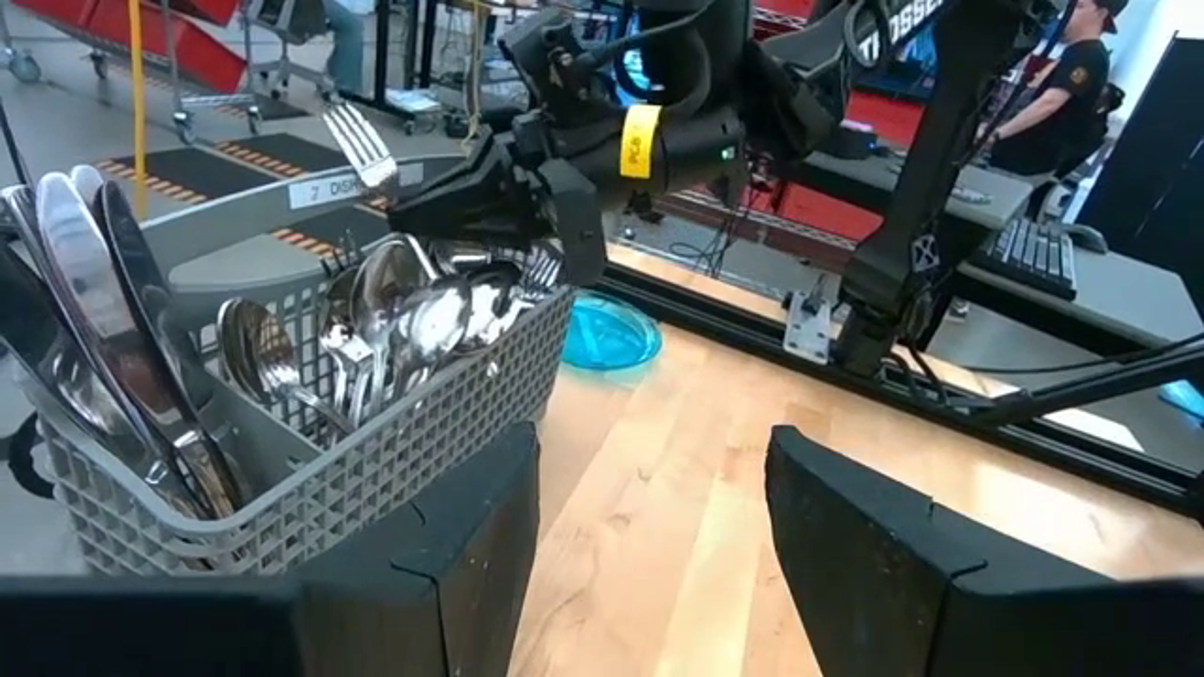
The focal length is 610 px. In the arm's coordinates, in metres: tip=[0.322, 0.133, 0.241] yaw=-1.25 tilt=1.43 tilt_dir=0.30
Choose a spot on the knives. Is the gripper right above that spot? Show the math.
Knives: pixel (85, 330)
Going straight down, the gripper lands: below the image
Gap right in the image ≈ -0.183 m
Gap up in the image ≈ 0.099 m
Image right, in the arm's axes = (cos(yaw), sin(yaw)) = (cos(-1.25), sin(-1.25)) = (0.315, -0.949)
Image up, in the arm's axes = (-sin(yaw), cos(yaw)) = (0.949, 0.315)
Move = gap right · image right + gap up · image up = -0.183 · (0.315, -0.949) + 0.099 · (0.949, 0.315) = (0.036, 0.205) m
Target = tip + move = (0.322, 0.133) + (0.036, 0.205) = (0.358, 0.338) m
Length of the move = √(0.036² + 0.205²) = 0.208 m
Lined up (within 0.02 m)? 0.208 ≥ 0.02, so no
